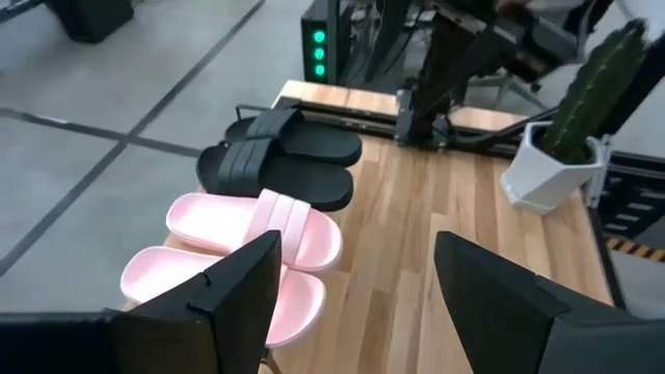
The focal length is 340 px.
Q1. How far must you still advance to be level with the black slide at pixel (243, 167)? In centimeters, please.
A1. Still 39cm.

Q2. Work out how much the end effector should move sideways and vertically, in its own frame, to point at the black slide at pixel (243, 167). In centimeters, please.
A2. It's 15cm to the left and 9cm down in the gripper's frame.

